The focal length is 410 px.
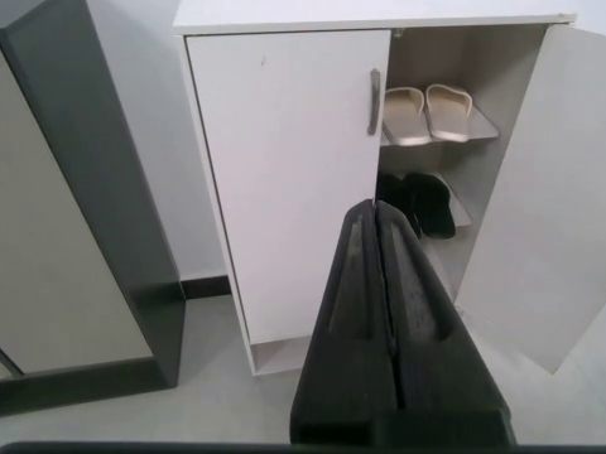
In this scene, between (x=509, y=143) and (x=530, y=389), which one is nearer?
(x=509, y=143)

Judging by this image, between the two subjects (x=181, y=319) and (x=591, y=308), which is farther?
(x=181, y=319)

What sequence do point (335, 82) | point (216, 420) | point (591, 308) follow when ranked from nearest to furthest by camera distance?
1. point (335, 82)
2. point (591, 308)
3. point (216, 420)

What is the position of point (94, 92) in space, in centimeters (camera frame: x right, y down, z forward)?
(-36.4, -23.5, 76.8)

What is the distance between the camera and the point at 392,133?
75.8 centimetres

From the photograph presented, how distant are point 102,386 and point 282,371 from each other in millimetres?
432

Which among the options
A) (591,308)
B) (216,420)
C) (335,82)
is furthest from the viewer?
(216,420)

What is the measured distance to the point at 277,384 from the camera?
109.5cm

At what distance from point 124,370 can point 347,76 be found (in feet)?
2.779

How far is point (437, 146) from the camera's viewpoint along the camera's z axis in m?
1.025

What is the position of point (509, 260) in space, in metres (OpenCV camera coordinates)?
(0.431, 0.070, 0.842)

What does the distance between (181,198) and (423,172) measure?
0.621m

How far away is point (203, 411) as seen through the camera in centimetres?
105.4

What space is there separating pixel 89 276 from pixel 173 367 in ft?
1.340

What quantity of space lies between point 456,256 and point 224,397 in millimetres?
683

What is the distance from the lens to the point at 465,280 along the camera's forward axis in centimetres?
96.8

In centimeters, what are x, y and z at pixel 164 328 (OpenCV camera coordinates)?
(-33.5, 24.8, 104.6)

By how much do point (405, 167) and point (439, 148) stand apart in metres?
0.097

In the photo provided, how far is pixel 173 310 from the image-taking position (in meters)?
1.137

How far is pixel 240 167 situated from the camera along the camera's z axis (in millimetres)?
671

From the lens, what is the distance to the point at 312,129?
2.108ft

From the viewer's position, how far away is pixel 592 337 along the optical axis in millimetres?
1117

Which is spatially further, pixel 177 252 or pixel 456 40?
pixel 177 252
